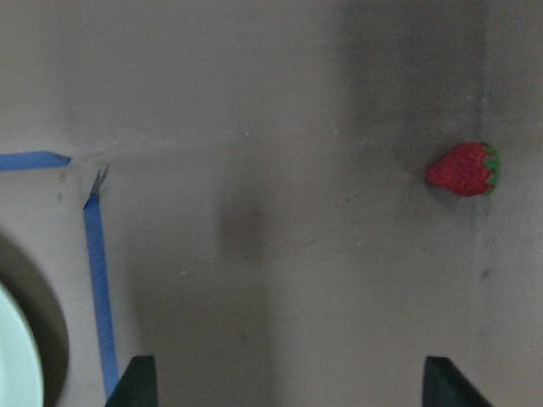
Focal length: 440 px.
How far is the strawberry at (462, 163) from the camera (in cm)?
24.5
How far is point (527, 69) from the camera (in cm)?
24.6
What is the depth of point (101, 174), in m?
0.247
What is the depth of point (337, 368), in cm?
27.2
